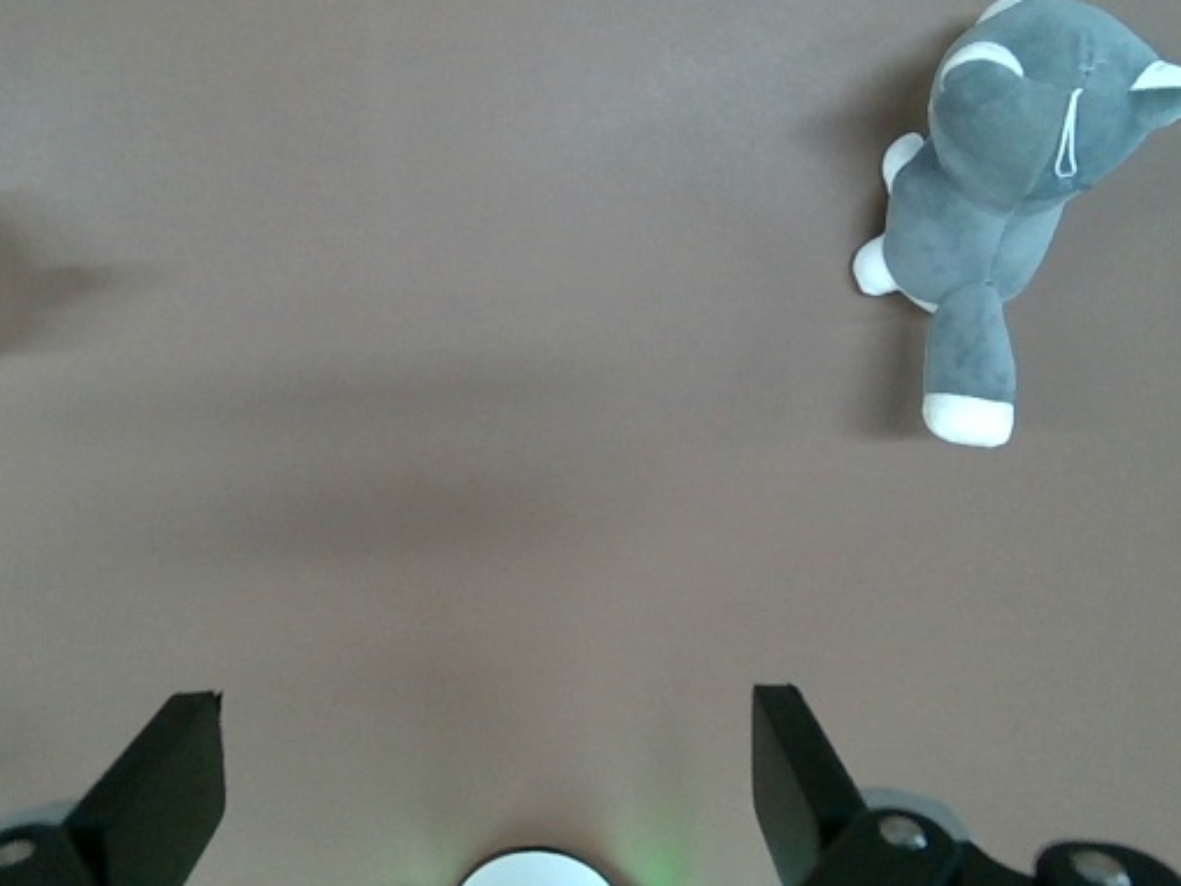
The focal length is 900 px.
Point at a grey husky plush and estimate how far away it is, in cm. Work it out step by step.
Pixel: (1012, 161)
Endpoints: (927, 330), (1110, 14)
Size in the image = √((1110 - 927)² + (330 - 14)²) = 365 px
Real size ≈ 20.0 cm
Depth = focal length · real size / size in the image = 900 · 20.0 / 365 = 49.3 cm
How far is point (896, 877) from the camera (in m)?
0.096
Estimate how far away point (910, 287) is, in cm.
58.9
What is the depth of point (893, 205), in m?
0.589
